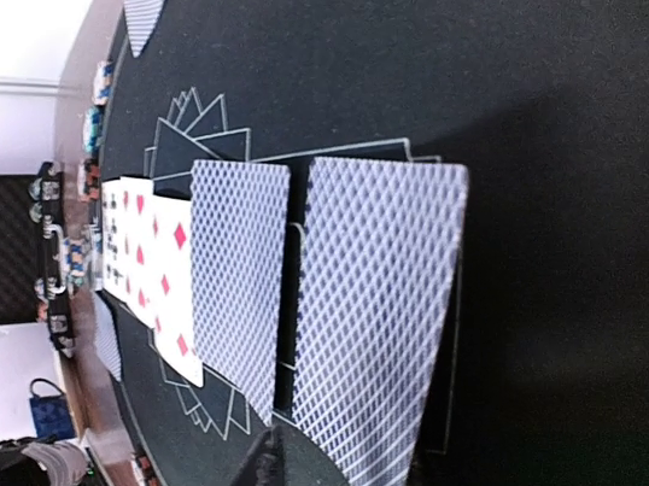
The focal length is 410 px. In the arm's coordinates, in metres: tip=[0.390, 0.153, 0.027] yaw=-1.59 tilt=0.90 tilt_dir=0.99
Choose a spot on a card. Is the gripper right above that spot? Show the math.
Card: pixel (171, 268)
Where the gripper would land: (359, 437)
Gap right in the picture ≈ -0.118 m
Gap up in the picture ≈ 0.039 m
Picture right, in the arm's axes = (cos(yaw), sin(yaw)) = (cos(-1.59), sin(-1.59)) = (-0.019, -1.000)
Picture up, in the arm's axes = (-sin(yaw), cos(yaw)) = (1.000, -0.019)
Move = gap right * picture right + gap up * picture up = -0.118 * (-0.019, -1.000) + 0.039 * (1.000, -0.019) = (0.041, 0.117) m
Target = tip + move = (0.390, 0.153) + (0.041, 0.117) = (0.431, 0.270) m
Distance to move = sqrt(0.041^2 + 0.117^2) = 0.124 m
Lined up (within 0.02 m)? 0.124 >= 0.02, so no
